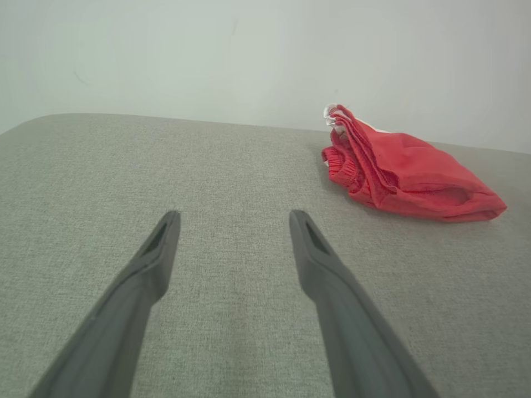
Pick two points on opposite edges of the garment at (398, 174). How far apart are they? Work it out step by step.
Physical size ≈ 18.3 cm
Edge pixels: (331, 145), (495, 217)
Size in pixels = sqrt((495 - 331)^2 + (217 - 145)^2) = 179 px
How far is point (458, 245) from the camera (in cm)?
25.0
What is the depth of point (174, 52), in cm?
53.7
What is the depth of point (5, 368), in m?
0.15
